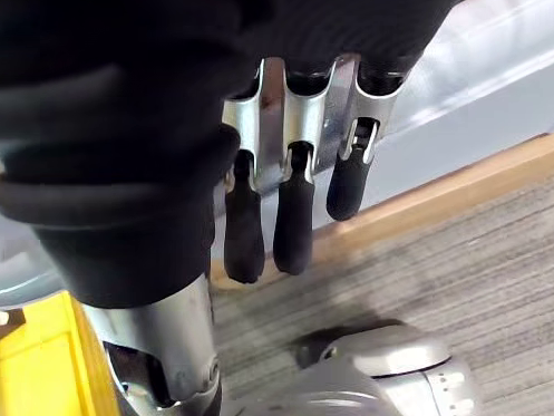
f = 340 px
Prompt: What distance separates pixel x=299, y=171 from the camera? Reply in plain English.
Response: Depth: 14.0 cm.

Prompt: Quick one: depth of pixel x=365, y=260? Reply in plain English.
Response: Somewhere near 58.8 cm.

Prompt: Please verify whether the lens is less than 40 cm from pixel x=263, y=356. Reply YES or NO.
Response: NO.

Prompt: Could you tell me how far apart pixel x=9, y=181 and pixel x=365, y=260 really are? Reply in plain English.
Response: My estimate is 58.0 cm.

Prompt: How far away does pixel x=9, y=181 sit from the point where this was shot? Reply in plain English.
Response: Roughly 4.8 cm.

Prompt: Estimate the distance from the camera to pixel x=188, y=375. Reply in plain English.
Response: Its depth is about 7.1 cm.

Prompt: Using depth, how far is pixel x=263, y=356 from pixel x=299, y=171? Reply in plain English.
Response: approx 52.1 cm

Prompt: Distance between pixel x=188, y=375 and pixel x=176, y=338 please
Reply in plain English.
Response: Best guess: 1.1 cm.

